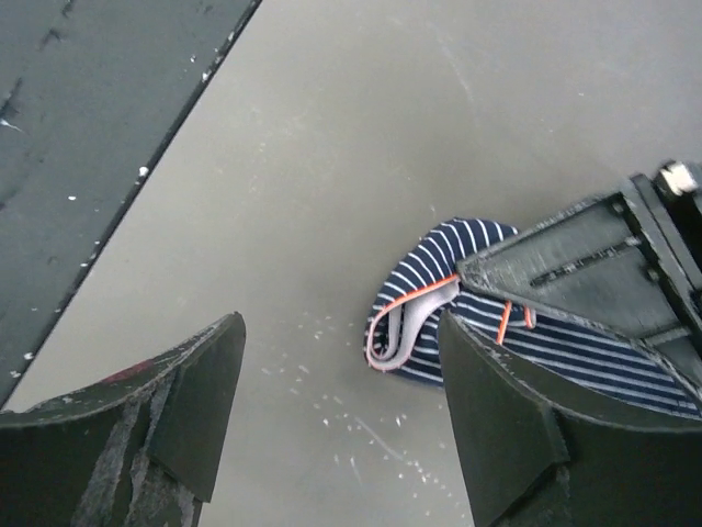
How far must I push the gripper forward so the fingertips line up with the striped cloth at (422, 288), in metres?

~0.051 metres

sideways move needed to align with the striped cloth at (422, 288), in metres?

Right by 0.040 metres

